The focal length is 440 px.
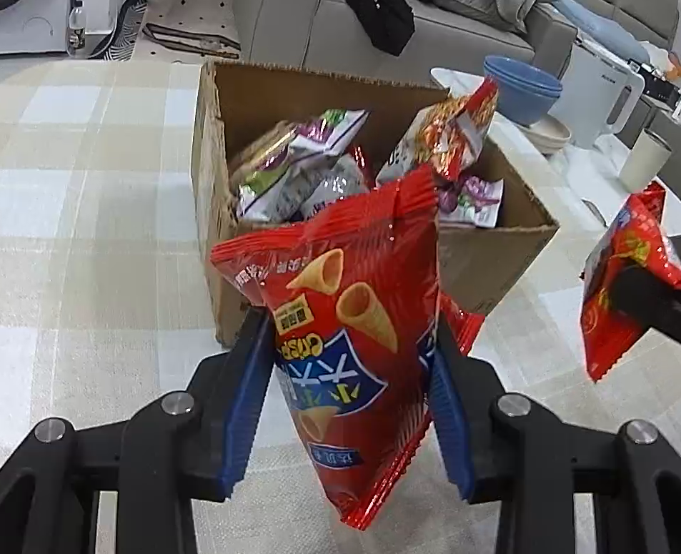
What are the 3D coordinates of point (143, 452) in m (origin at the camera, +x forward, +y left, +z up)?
(0.067, 0.033, -0.031)

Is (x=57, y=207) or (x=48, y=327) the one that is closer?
(x=48, y=327)

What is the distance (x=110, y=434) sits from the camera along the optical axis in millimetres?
74

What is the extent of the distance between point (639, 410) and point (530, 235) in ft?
0.857

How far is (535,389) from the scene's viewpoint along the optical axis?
364mm

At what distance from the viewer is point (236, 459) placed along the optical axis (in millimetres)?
78

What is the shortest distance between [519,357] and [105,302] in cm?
36.2

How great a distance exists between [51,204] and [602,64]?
51.38 inches

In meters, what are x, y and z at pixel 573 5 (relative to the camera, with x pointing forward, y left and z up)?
(2.221, -1.584, 1.757)

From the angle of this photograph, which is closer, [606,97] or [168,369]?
[168,369]

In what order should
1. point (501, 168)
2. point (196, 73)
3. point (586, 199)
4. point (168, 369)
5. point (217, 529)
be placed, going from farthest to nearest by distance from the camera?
point (586, 199) > point (196, 73) > point (501, 168) > point (168, 369) > point (217, 529)

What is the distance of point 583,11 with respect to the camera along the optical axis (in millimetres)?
2259

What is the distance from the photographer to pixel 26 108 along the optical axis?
0.434 metres

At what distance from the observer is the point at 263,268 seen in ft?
0.371

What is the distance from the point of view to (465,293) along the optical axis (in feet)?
1.131

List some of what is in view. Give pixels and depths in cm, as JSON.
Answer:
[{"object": "red corn-cone snack bag", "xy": [339, 331], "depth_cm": 10.4}, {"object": "checked tablecloth", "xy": [3, 259], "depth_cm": 30.3}]

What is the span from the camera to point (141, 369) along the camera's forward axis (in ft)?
0.960

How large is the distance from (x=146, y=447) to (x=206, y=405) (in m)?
0.017
